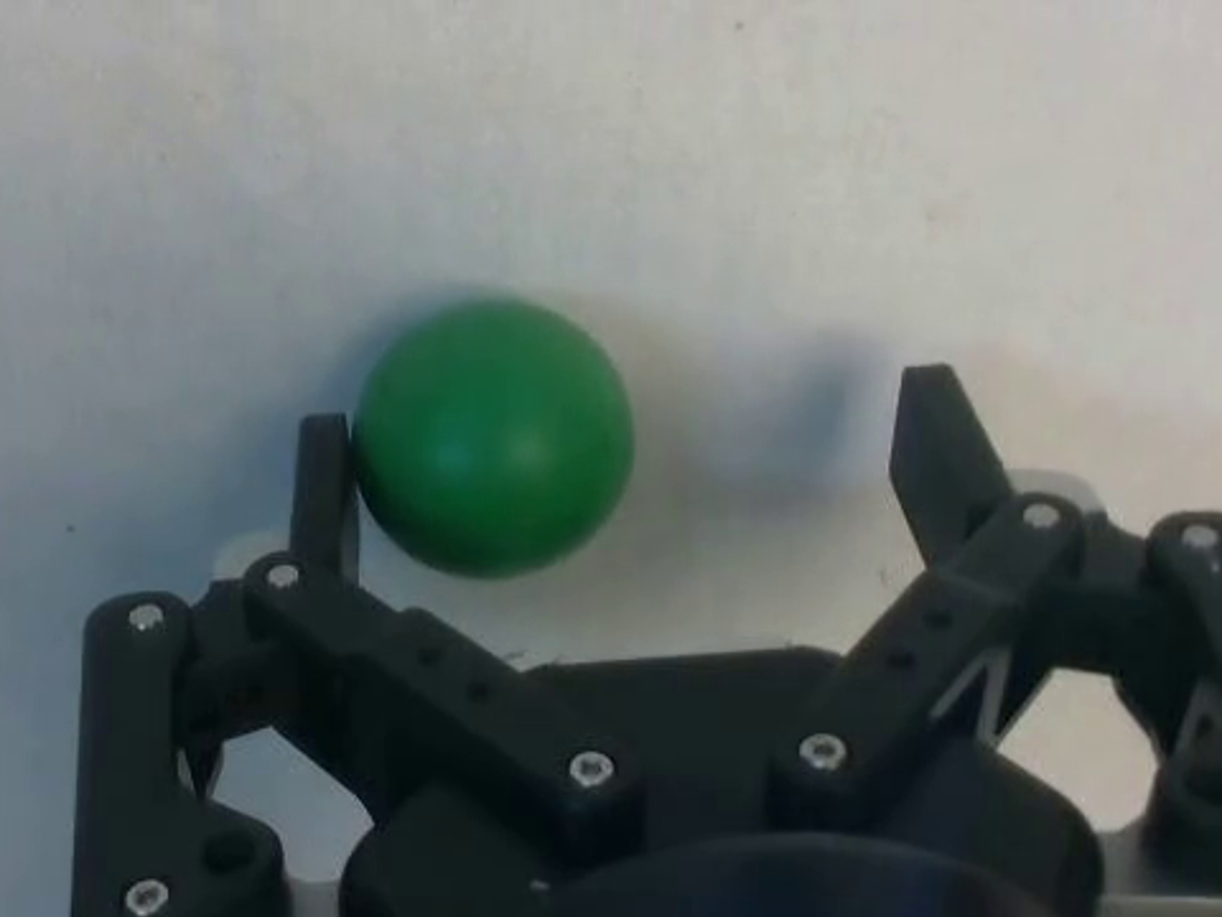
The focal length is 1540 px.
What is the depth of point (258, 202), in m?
0.243
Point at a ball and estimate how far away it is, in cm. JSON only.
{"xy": [492, 434], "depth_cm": 22.1}
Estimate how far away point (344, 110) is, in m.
0.233
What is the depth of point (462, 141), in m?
0.236
